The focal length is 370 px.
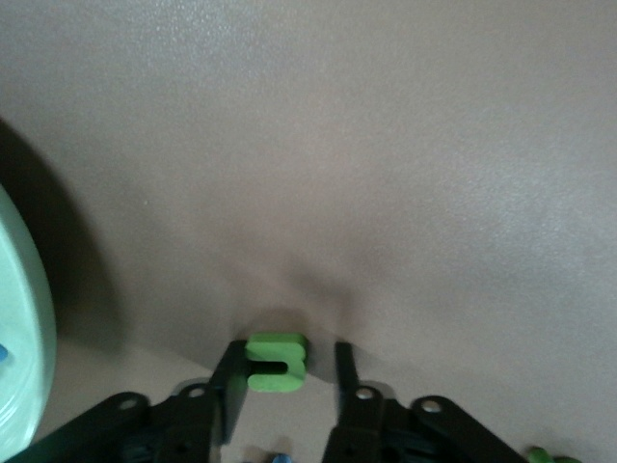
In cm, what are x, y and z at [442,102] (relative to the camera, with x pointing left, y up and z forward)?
(-4.5, 4.6, 12.8)

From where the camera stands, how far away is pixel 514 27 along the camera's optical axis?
0.121 meters

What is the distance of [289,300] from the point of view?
15.0 centimetres

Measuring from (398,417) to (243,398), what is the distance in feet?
0.230

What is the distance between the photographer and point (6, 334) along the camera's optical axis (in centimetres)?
15.1

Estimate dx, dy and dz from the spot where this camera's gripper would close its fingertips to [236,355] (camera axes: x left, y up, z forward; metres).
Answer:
(0.019, 0.015, -0.016)

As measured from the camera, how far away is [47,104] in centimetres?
13.4

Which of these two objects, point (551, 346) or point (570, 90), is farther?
point (551, 346)

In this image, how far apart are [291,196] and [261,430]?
0.107 meters

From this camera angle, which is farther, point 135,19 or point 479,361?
point 479,361

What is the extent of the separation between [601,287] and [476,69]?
0.096 m

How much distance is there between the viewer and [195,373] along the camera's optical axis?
0.525 feet

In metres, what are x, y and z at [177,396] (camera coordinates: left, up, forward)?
(0.042, -0.051, 0.117)

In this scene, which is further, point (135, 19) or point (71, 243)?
point (71, 243)

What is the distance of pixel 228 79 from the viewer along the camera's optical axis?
0.424 ft

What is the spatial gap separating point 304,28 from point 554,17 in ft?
0.267

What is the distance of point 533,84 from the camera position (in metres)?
0.126

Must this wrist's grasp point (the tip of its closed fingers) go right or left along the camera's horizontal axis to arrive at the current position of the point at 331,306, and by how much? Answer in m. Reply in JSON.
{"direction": "right", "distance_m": 0.018}

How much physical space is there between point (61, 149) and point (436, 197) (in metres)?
0.140

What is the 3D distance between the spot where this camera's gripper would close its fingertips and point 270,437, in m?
0.030

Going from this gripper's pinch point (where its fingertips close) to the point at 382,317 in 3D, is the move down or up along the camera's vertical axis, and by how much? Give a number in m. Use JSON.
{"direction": "up", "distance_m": 0.029}

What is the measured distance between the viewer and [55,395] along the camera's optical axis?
6.47 inches

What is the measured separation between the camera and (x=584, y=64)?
0.405ft

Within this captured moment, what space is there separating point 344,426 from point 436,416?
29 millimetres

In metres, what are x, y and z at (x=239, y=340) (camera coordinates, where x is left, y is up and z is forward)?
(0.030, -0.044, 0.155)
